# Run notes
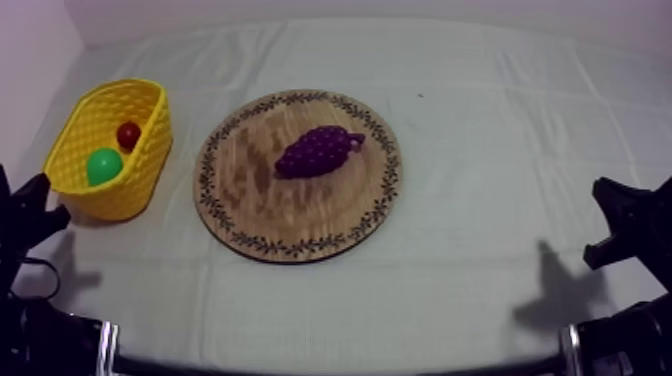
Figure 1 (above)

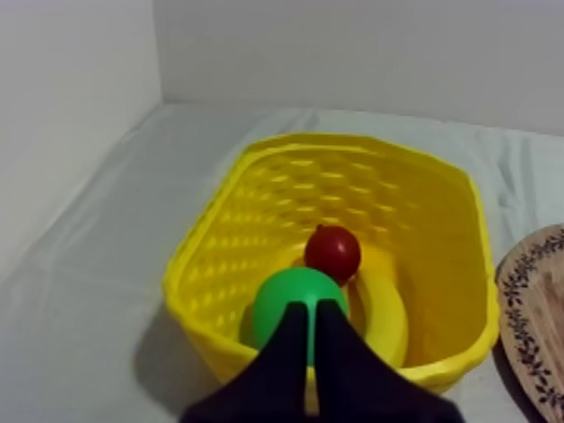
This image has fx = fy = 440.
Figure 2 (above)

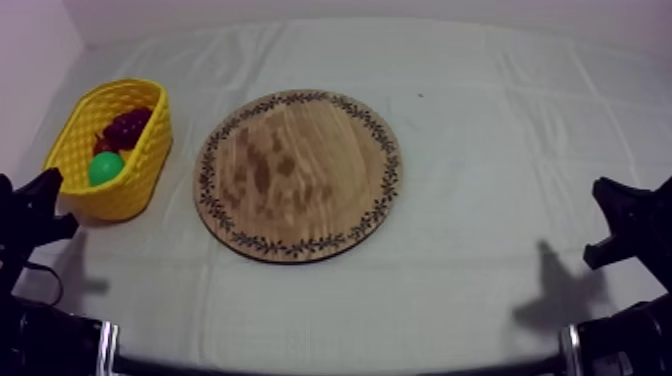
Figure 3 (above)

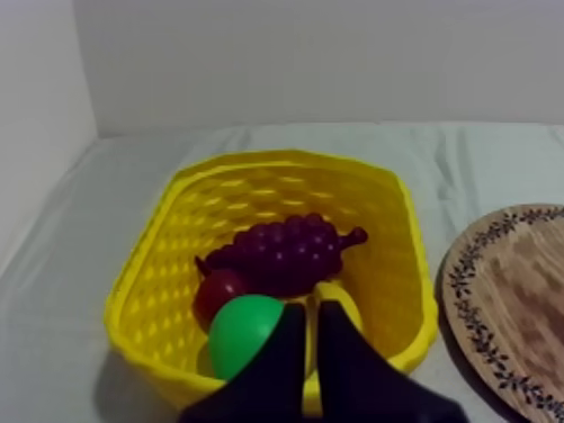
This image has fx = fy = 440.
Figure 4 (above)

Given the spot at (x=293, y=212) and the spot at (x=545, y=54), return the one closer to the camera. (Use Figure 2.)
spot at (x=293, y=212)

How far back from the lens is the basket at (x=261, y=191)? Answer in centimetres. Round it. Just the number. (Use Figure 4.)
40

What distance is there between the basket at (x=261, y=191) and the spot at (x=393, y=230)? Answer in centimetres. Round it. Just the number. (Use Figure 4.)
13

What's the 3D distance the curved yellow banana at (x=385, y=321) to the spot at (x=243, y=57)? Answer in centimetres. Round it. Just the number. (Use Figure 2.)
52

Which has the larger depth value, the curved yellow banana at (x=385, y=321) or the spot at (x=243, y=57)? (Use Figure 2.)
spot at (x=243, y=57)

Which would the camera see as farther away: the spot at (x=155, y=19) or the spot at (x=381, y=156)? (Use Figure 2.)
spot at (x=155, y=19)

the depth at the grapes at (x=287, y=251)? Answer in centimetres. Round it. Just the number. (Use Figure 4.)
36

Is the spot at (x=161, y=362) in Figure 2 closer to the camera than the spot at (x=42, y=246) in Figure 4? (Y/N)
Y

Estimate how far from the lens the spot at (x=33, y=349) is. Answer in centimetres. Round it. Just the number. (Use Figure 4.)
36

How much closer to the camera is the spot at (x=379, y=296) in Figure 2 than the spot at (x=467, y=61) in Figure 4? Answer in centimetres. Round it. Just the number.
29

